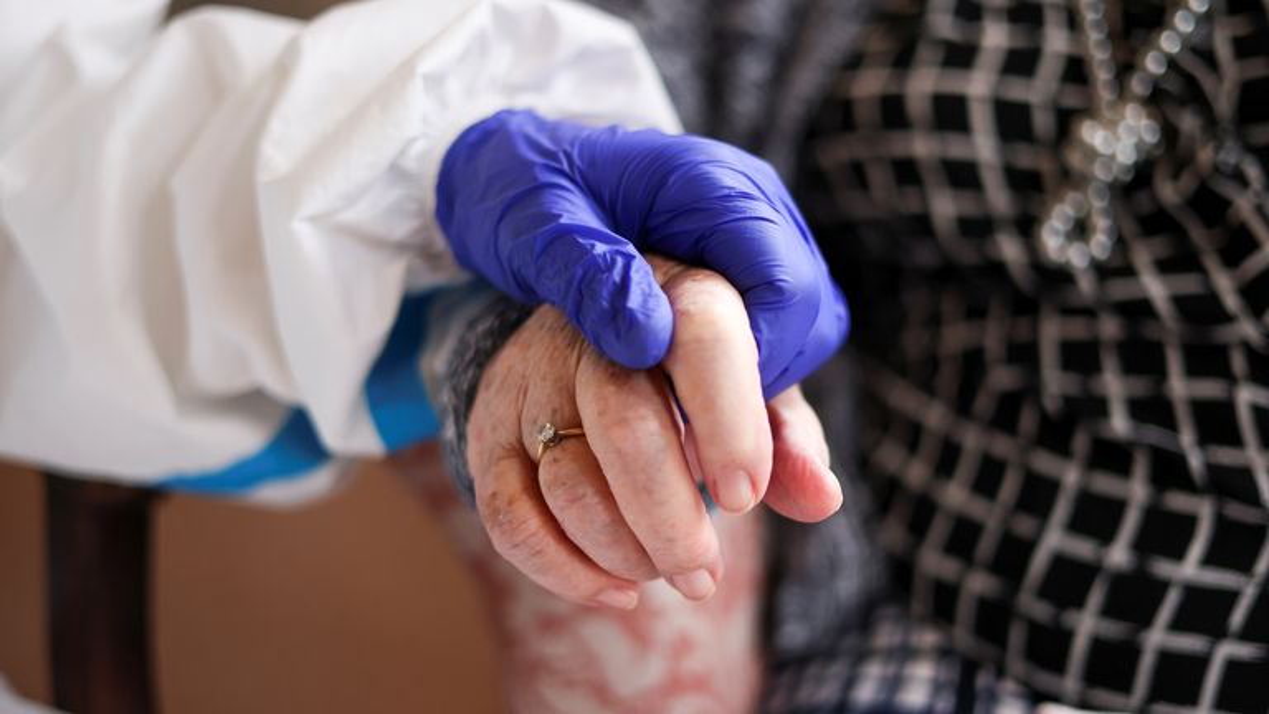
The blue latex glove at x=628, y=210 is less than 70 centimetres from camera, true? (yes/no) Yes.
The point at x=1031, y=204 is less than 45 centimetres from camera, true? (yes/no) No.
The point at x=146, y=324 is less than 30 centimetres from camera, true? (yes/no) No.
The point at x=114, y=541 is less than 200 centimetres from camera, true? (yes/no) Yes.
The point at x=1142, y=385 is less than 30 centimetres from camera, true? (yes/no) No.
